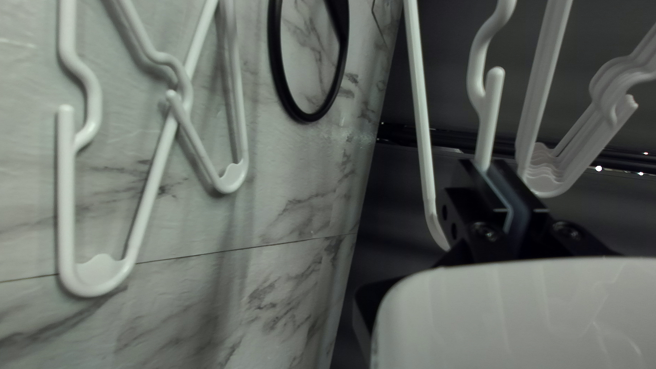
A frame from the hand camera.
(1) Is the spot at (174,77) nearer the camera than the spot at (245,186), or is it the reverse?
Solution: Pretty sure it's the spot at (174,77).
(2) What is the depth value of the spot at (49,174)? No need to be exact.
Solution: It's roughly 143 mm from the lens.
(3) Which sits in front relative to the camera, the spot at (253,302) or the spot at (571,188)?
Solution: The spot at (253,302) is closer to the camera.
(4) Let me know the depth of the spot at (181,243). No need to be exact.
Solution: I'd say 223 mm.
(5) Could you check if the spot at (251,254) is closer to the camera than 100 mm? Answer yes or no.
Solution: no
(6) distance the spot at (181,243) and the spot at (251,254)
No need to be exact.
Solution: About 91 mm.
